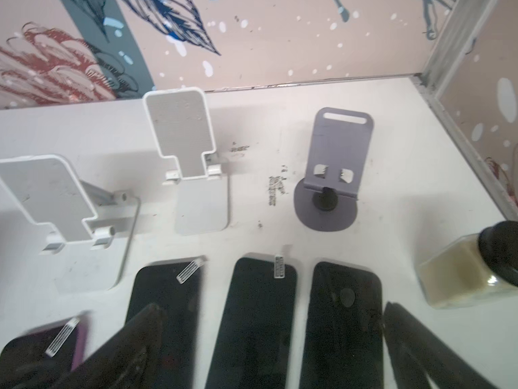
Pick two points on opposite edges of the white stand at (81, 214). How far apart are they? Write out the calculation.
Real size ≈ 13.9 cm
Edge pixels: (48, 154), (118, 280)
Apparent size = sqrt((118 - 48)^2 + (280 - 154)^2) = 144 px
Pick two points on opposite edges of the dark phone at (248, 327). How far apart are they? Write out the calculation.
Real size ≈ 6.8 cm
Edge pixels: (221, 323), (290, 335)
Apparent size = sqrt((290 - 221)^2 + (335 - 323)^2) = 70 px
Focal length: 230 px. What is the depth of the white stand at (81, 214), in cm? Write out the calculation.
Depth = focal length * real size / apparent size = 230 * 13.9 / 144 = 22.2 cm
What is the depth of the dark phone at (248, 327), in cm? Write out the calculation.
Depth = focal length * real size / apparent size = 230 * 6.8 / 70 = 22.3 cm
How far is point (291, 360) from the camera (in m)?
0.213
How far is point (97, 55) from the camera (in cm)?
41.4
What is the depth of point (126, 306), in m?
0.243
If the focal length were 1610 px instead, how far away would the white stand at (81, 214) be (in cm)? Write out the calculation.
Depth = focal length * real size / apparent size = 1610 * 13.9 / 144 = 155.4 cm
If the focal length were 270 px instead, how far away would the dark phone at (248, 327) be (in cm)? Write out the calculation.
Depth = focal length * real size / apparent size = 270 * 6.8 / 70 = 26.2 cm
